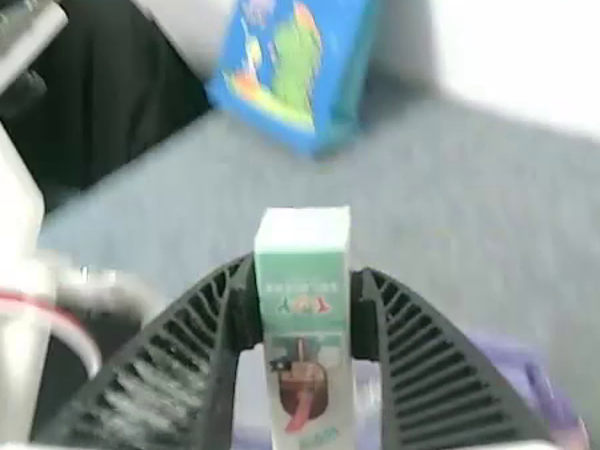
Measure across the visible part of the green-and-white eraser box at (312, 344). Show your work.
True span: about 1.7 cm
Edge pixels: (264, 346), (350, 344)
Span in pixels = sqrt((350 - 264)^2 + (346 - 344)^2) = 86 px
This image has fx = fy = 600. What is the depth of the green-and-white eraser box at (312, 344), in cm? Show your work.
Distance from the camera = focal length * true span / span in pixels = 600 * 1.7 / 86 = 11.9 cm
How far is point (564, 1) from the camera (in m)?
0.49
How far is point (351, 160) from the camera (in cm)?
58.8
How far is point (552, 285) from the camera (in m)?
0.42
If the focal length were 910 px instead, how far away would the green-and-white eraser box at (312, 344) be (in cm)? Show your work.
Distance from the camera = focal length * true span / span in pixels = 910 * 1.7 / 86 = 18.0 cm
